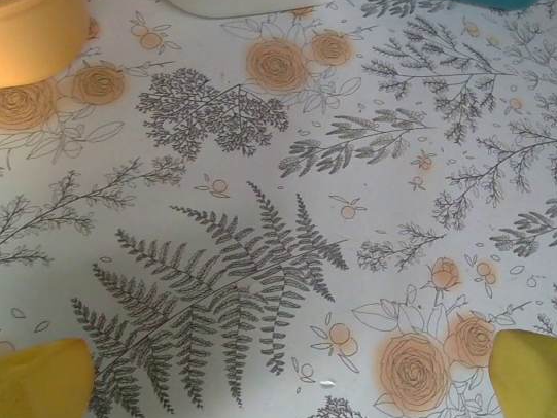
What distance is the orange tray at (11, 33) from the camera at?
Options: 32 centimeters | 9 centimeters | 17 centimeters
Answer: 17 centimeters
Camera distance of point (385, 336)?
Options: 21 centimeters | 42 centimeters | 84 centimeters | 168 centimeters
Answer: 21 centimeters
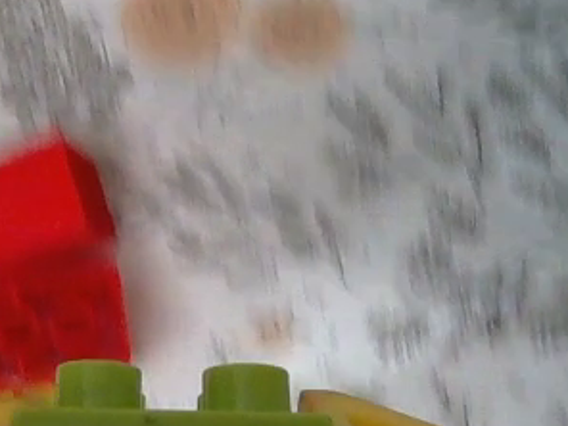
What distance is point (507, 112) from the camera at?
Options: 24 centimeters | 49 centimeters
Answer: 24 centimeters
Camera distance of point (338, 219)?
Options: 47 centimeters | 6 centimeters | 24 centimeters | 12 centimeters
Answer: 24 centimeters
